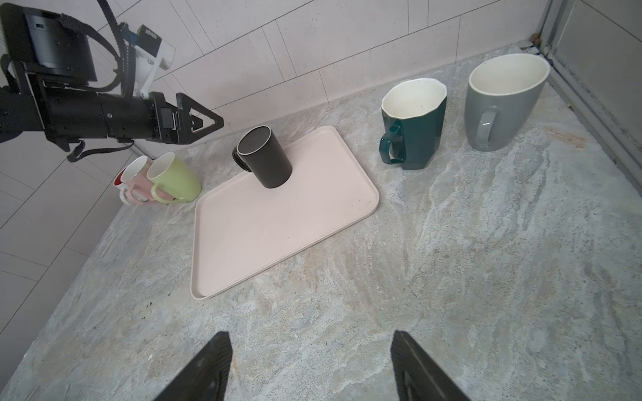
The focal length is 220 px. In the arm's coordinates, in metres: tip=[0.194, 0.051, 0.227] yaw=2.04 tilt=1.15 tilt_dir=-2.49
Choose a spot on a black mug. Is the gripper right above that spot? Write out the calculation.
Black mug: pixel (259, 156)
Going straight down, the gripper lands at: (376, 377)
Offset right in the image ≈ -0.154 m
Offset up in the image ≈ 0.337 m
Image right, in the arm's axes = (cos(yaw), sin(yaw)) = (cos(2.04), sin(2.04)) = (-0.452, 0.892)
Image up, in the arm's axes = (-sin(yaw), cos(yaw)) = (-0.892, -0.452)
Move = offset right × image right + offset up × image up = -0.154 × (-0.452, 0.892) + 0.337 × (-0.892, -0.452) = (-0.231, -0.290) m
Target = tip + move = (0.194, 0.051) + (-0.231, -0.290) = (-0.037, -0.239) m
Distance to move = √((-0.231)² + (-0.290)²) = 0.371 m
Lined up (within 0.02 m)? 0.371 ≥ 0.02, so no
